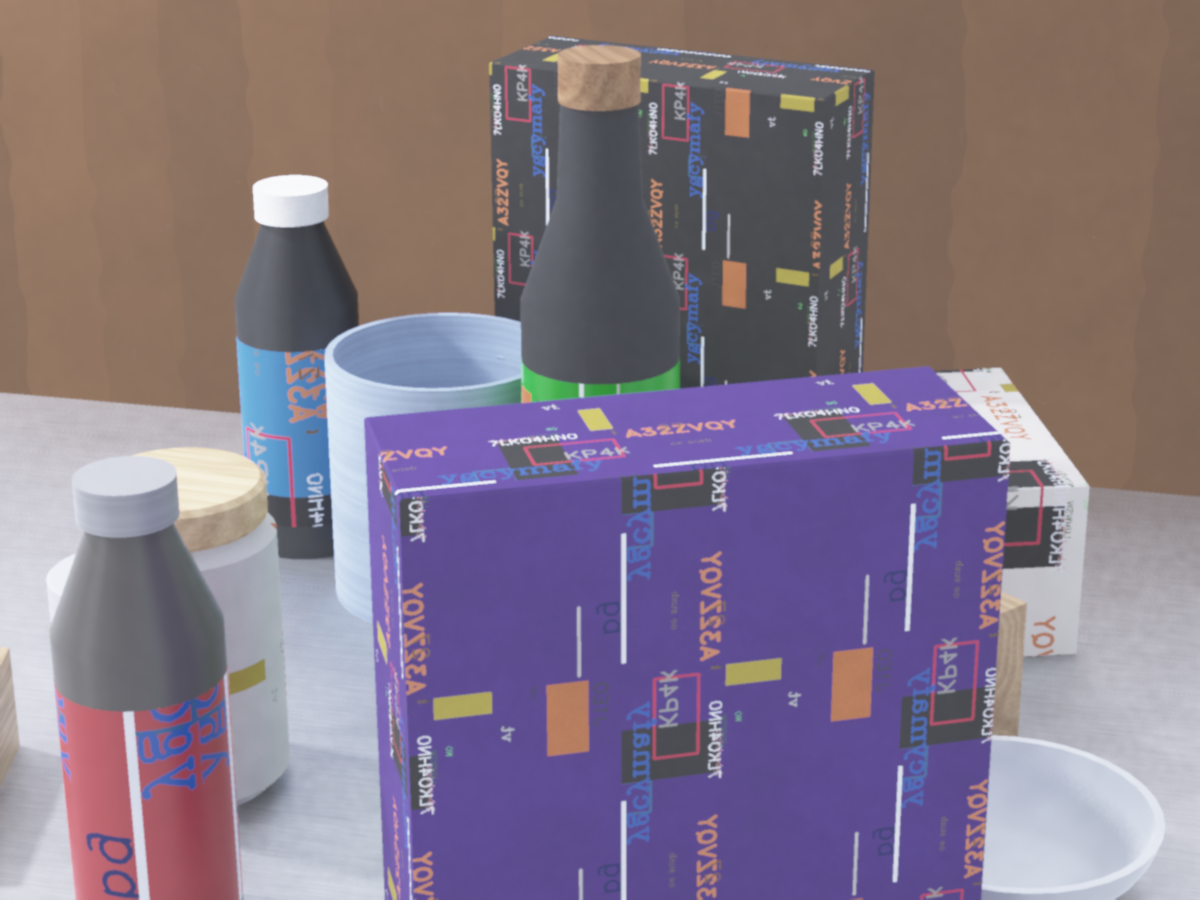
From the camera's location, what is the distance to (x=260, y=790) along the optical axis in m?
0.835

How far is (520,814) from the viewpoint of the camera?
63.7 centimetres

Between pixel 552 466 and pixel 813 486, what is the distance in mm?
67

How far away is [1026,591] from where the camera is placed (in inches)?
36.53

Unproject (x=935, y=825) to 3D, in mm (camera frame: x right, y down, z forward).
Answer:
(93, 104, 670)

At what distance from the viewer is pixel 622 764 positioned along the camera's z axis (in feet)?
2.096

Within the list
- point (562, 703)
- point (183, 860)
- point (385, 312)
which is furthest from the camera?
point (385, 312)

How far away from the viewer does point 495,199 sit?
1.027 m

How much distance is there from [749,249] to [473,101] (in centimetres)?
41.2

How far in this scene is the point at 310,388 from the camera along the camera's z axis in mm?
997

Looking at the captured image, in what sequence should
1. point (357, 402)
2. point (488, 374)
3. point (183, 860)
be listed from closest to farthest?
point (183, 860) → point (357, 402) → point (488, 374)

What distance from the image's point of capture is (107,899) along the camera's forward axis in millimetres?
731

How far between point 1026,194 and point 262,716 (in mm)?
628

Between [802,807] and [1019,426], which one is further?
[1019,426]

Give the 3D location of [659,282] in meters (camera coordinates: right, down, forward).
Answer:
(0.022, -0.062, 0.894)

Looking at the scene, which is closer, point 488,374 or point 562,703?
point 562,703

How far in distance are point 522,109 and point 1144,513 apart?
0.326 metres

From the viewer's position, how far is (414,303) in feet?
4.625

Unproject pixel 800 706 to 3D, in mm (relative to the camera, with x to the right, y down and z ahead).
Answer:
(53, 68, 645)

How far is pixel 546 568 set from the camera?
61.2cm

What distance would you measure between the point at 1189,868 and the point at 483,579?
1.019 ft

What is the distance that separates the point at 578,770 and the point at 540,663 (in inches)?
1.34

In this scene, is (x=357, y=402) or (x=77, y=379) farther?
(x=77, y=379)
